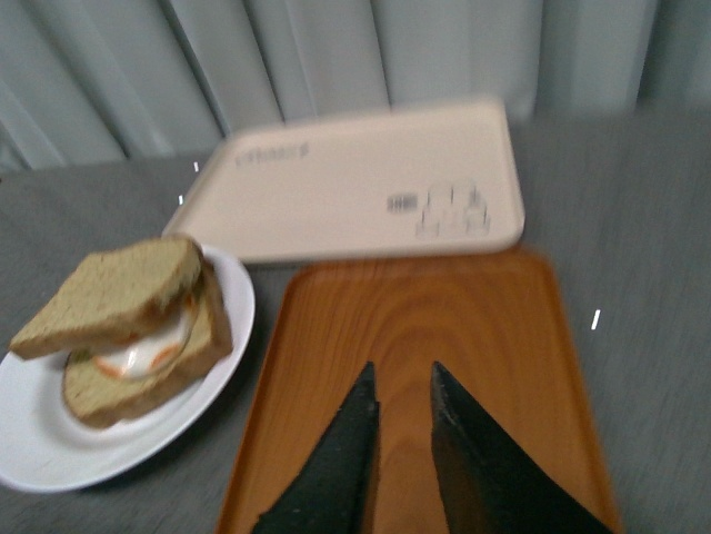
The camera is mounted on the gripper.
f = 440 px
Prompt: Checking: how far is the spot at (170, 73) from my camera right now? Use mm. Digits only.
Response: 560

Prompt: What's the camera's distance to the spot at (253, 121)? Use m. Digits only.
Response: 0.599

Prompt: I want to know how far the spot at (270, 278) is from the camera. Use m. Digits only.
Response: 0.413

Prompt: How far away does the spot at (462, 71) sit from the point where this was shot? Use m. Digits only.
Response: 0.518

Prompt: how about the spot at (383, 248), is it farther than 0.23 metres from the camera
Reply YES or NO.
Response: YES.

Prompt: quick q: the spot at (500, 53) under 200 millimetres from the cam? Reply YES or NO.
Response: NO.

